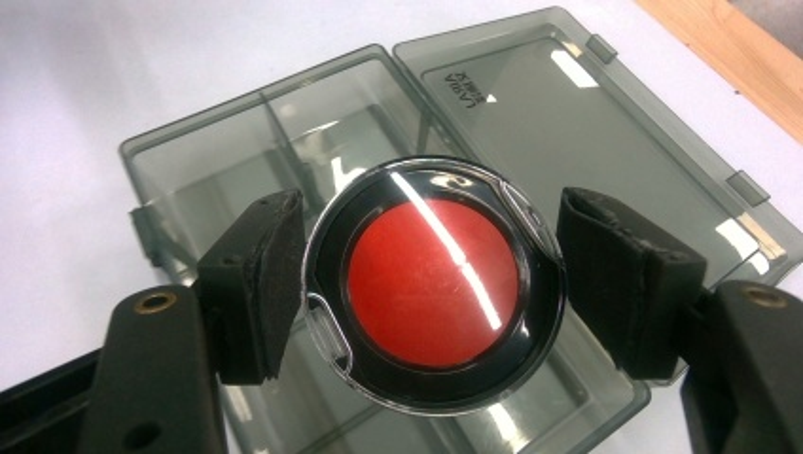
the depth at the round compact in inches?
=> 3.4 in
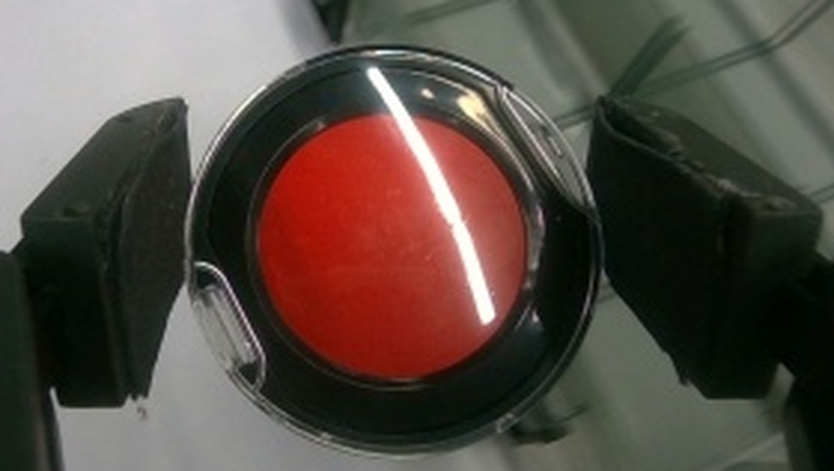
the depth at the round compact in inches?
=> 3.4 in
